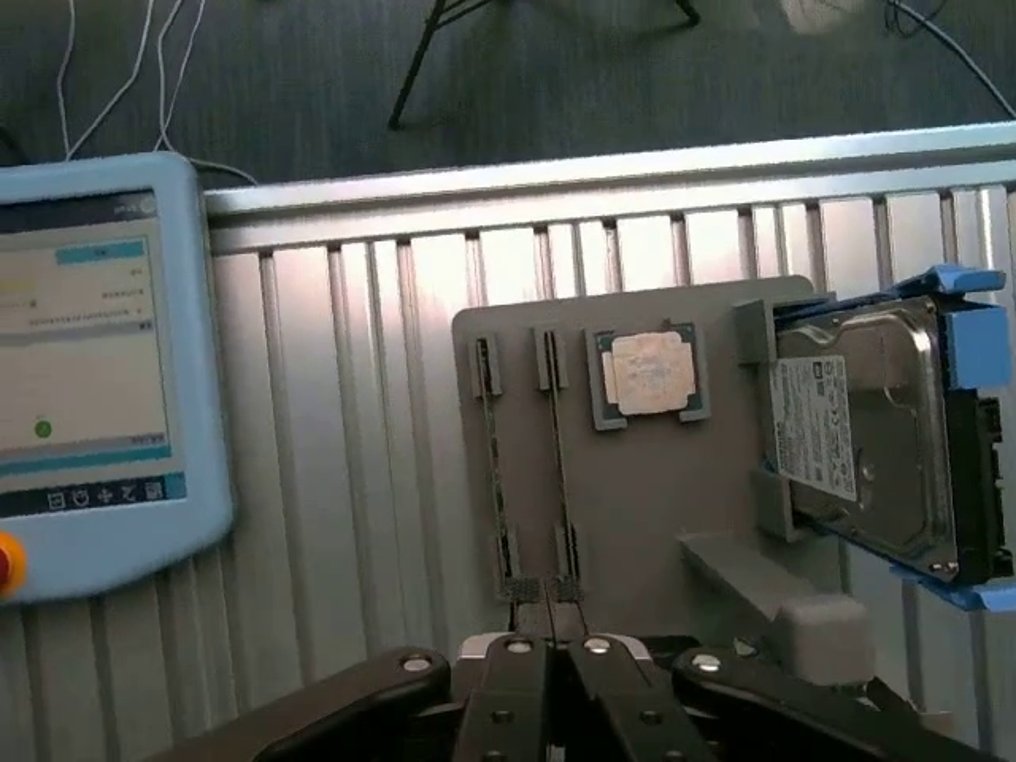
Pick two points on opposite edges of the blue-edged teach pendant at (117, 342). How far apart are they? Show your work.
Real size ≈ 22.4 cm
Endpoints: (117, 156), (117, 586)
Size in the image = 586 − 156 = 430 px
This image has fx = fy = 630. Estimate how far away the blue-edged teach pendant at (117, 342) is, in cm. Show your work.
Depth = focal length × real size / size in the image = 630 × 22.4 / 430 = 32.8 cm
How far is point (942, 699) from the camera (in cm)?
36.6
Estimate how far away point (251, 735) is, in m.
0.077
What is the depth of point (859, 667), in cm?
22.0
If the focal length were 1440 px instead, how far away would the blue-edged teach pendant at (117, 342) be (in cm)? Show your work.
Depth = focal length × real size / size in the image = 1440 × 22.4 / 430 = 75.0 cm
